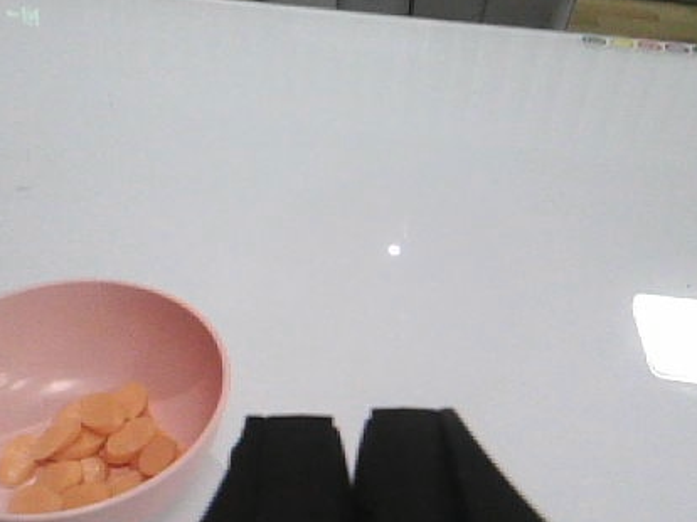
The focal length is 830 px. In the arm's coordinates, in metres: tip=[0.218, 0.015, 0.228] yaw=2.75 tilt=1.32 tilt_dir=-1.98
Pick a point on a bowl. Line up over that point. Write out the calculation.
Bowl: at (53, 411)
Where the gripper would land: (353, 477)
Error right in the image ≈ -0.127 m
Error up in the image ≈ 0.194 m
Image right, in the arm's axes = (cos(yaw), sin(yaw)) = (cos(2.75), sin(2.75)) = (-0.924, 0.382)
Image up, in the arm's axes = (-sin(yaw), cos(yaw)) = (-0.382, -0.924)
Move = error right × image right + error up × image up = -0.127 × (-0.924, 0.382) + 0.194 × (-0.382, -0.924) = (0.043, -0.228) m
Goal = tip + move = (0.218, 0.015) + (0.043, -0.228) = (0.261, -0.213) m
Distance to move = √(0.043² + (-0.228)²) = 0.232 m
Lined up before the move (within 0.02 m)? 0.232 ≥ 0.02, so no
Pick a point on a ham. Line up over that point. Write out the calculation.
Ham: at (88, 448)
Where the gripper would land: (353, 477)
Error right in the image ≈ -0.106 m
Error up in the image ≈ 0.174 m
Image right, in the arm's axes = (cos(yaw), sin(yaw)) = (cos(2.75), sin(2.75)) = (-0.924, 0.382)
Image up, in the arm's axes = (-sin(yaw), cos(yaw)) = (-0.382, -0.924)
Move = error right × image right + error up × image up = -0.106 × (-0.924, 0.382) + 0.174 × (-0.382, -0.924) = (0.031, -0.201) m
Goal = tip + move = (0.218, 0.015) + (0.031, -0.201) = (0.249, -0.186) m
Distance to move = √(0.031² + (-0.201)²) = 0.203 m
Lined up before the move (within 0.02 m)? 0.203 ≥ 0.02, so no
